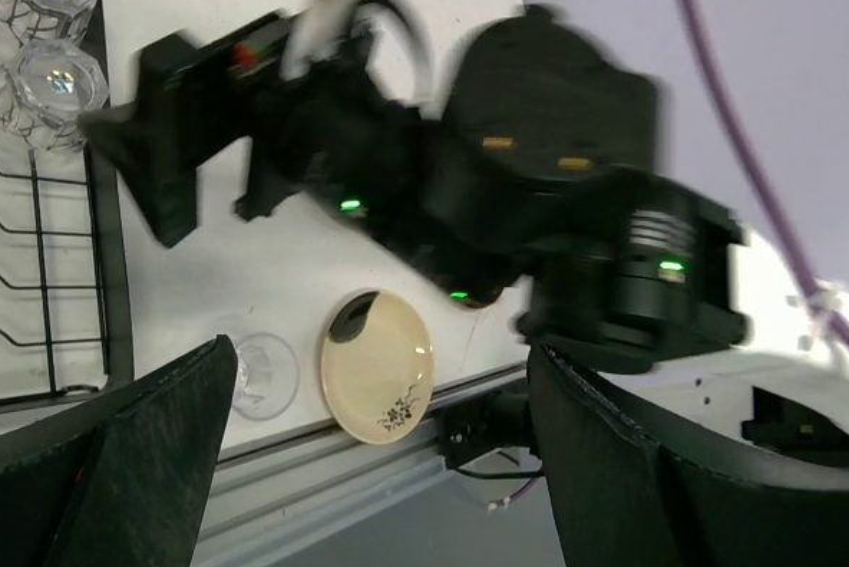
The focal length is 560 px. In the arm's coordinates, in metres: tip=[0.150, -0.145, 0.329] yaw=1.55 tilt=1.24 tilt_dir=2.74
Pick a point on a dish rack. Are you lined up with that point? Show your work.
Dish rack: pixel (39, 335)
Spot straight below the gripper: (49, 372)
Error right in the picture ≈ -0.007 m
Error up in the picture ≈ 0.024 m
Picture right, in the arm's axes = (cos(yaw), sin(yaw)) = (cos(1.55), sin(1.55)) = (0.021, 1.000)
Picture up, in the arm's axes = (-sin(yaw), cos(yaw)) = (-1.000, 0.021)
Move = error right × picture right + error up × picture up = -0.007 × (0.021, 1.000) + 0.024 × (-1.000, 0.021) = (-0.024, -0.006) m
Goal = tip + move = (0.150, -0.145) + (-0.024, -0.006) = (0.126, -0.151) m
Distance to move = √((-0.024)² + (-0.006)²) = 0.025 m
Lined up (within 0.02 m)? 0.025 ≥ 0.02, so no
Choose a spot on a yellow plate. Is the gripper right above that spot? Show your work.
Yellow plate: pixel (377, 349)
Spot straight below the gripper: (49, 372)
Error right in the picture ≈ 0.297 m
Error up in the picture ≈ 0.034 m
Picture right, in the arm's axes = (cos(yaw), sin(yaw)) = (cos(1.55), sin(1.55)) = (0.021, 1.000)
Picture up, in the arm's axes = (-sin(yaw), cos(yaw)) = (-1.000, 0.021)
Move = error right × picture right + error up × picture up = 0.297 × (0.021, 1.000) + 0.034 × (-1.000, 0.021) = (-0.028, 0.298) m
Goal = tip + move = (0.150, -0.145) + (-0.028, 0.298) = (0.122, 0.153) m
Distance to move = √((-0.028)² + 0.298²) = 0.299 m
Lined up (within 0.02 m)? 0.299 ≥ 0.02, so no
